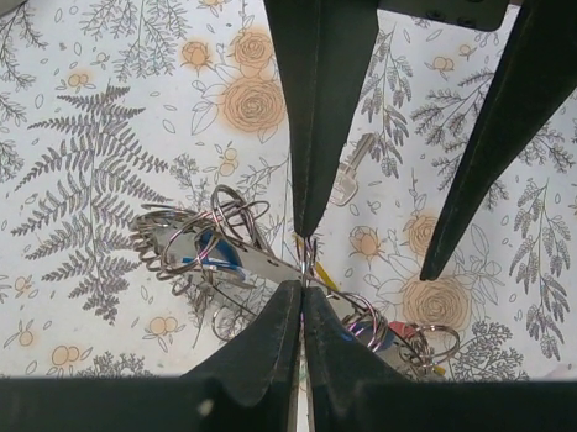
1. Is the point at (x=278, y=164) nearer the camera than the point at (x=366, y=41) is?
a) Yes
b) No
b
2. Tell me how far into the scene the point at (x=198, y=347) sits, measured from the camera.
a) 0.283 m
b) 0.465 m
c) 0.764 m
d) 1.254 m
a
3. Is the point at (x=79, y=43) more than 0.17 m from where the picture was taken?
a) Yes
b) No
a
